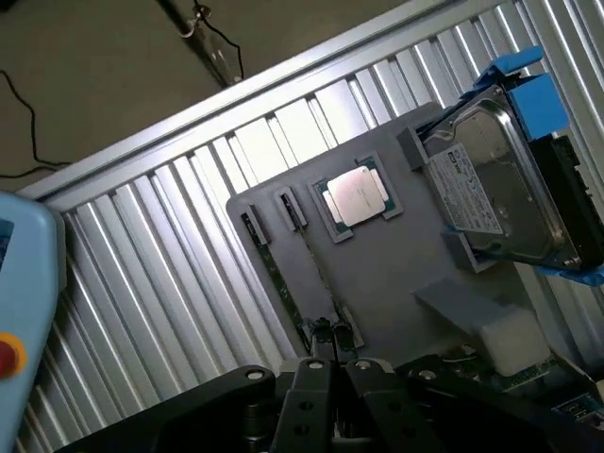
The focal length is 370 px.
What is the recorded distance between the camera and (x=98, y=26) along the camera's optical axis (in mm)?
1149

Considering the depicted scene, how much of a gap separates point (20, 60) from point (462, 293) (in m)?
1.463

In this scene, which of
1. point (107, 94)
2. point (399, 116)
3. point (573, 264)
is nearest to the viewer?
point (573, 264)

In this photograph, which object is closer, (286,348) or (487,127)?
(487,127)

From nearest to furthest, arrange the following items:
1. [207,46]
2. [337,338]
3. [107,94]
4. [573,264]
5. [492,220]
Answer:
[337,338], [573,264], [492,220], [207,46], [107,94]

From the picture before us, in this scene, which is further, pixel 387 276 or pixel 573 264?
pixel 387 276

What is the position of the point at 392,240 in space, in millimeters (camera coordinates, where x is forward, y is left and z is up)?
(322, -79, -8)

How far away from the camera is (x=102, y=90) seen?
1.147 meters

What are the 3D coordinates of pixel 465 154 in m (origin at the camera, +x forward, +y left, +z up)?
(0.225, -0.100, 0.046)

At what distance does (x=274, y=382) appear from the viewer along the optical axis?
4.11 inches

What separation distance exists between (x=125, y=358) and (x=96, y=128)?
3.395ft

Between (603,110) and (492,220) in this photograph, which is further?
(603,110)

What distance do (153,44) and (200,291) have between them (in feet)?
3.554

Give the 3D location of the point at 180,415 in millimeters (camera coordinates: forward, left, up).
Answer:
(83, 27, -42)

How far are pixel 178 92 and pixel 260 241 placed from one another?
99.6cm

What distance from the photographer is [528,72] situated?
1.063 ft

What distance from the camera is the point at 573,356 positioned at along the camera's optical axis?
1.084 feet

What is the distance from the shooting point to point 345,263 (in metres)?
0.324

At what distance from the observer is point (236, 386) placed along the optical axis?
0.096 m

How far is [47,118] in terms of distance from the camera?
3.797 feet

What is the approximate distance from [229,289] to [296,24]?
1.041m

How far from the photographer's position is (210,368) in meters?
0.337

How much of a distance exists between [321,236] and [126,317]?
19.3 cm
